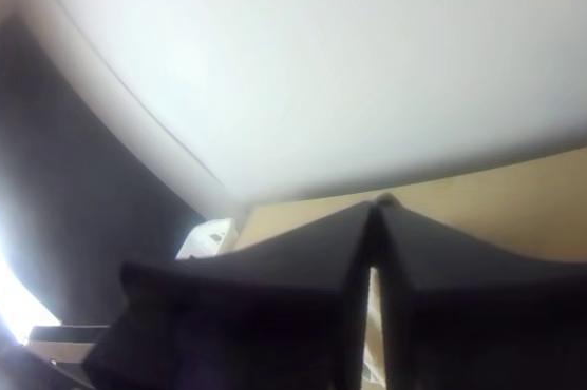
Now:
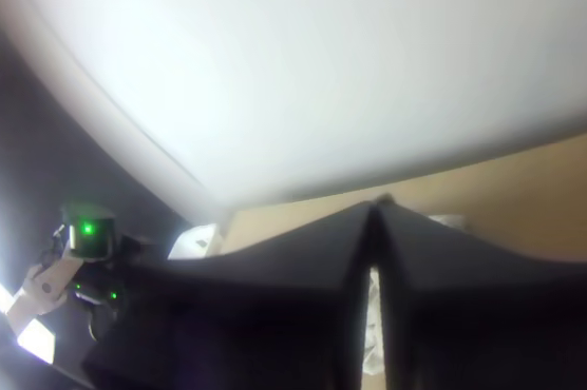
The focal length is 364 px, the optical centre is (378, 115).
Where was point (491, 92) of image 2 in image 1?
[513, 97]
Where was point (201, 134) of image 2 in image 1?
[219, 129]
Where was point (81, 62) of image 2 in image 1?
[101, 53]
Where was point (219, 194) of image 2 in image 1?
[234, 190]
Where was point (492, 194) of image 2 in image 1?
[511, 199]
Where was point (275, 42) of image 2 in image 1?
[299, 40]
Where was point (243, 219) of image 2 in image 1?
[259, 215]
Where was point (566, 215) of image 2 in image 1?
[584, 222]
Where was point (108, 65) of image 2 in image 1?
[128, 57]
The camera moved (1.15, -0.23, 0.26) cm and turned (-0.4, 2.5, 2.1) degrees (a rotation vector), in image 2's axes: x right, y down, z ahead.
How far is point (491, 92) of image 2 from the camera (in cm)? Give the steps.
Same point in image 1: (513, 97)
Lens distortion: too large to triangulate
Estimated depth ≈ 60.3 cm
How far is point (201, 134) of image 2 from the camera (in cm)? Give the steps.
Same point in image 1: (219, 129)
Lens distortion: too large to triangulate
Estimated depth ≈ 97.9 cm
